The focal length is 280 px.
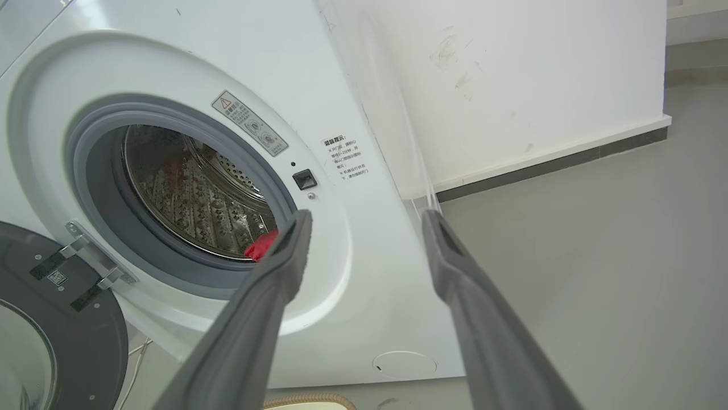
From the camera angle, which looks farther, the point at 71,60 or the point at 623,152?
the point at 623,152

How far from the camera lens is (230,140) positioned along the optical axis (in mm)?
309

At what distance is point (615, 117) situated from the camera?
2.495 ft

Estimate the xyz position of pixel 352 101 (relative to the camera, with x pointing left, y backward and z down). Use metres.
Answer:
(0.008, -0.251, -0.090)

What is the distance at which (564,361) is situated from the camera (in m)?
0.475

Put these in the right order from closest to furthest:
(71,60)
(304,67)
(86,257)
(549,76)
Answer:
(304,67) < (71,60) < (86,257) < (549,76)

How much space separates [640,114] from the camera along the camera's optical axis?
744 millimetres

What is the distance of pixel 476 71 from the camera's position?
76.0cm

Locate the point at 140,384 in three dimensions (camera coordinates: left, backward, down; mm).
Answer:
(720, -869, 595)

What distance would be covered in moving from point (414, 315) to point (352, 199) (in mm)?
220

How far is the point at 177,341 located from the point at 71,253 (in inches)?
10.21

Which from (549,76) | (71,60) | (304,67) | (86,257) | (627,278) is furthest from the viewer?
(549,76)

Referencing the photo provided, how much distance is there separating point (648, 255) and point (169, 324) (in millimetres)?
973

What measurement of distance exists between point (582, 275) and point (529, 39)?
58.6 centimetres

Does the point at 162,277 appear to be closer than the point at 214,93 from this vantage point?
No

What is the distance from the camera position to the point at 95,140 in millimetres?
338

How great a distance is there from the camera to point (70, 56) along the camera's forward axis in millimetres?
271

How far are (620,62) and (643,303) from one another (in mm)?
603

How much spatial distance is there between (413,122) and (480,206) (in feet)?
1.129

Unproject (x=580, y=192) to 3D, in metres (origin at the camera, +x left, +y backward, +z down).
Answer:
(-0.613, -0.763, -0.027)

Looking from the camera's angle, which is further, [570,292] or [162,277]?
[570,292]

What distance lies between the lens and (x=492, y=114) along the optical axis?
816 mm

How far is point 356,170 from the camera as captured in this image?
0.947 ft
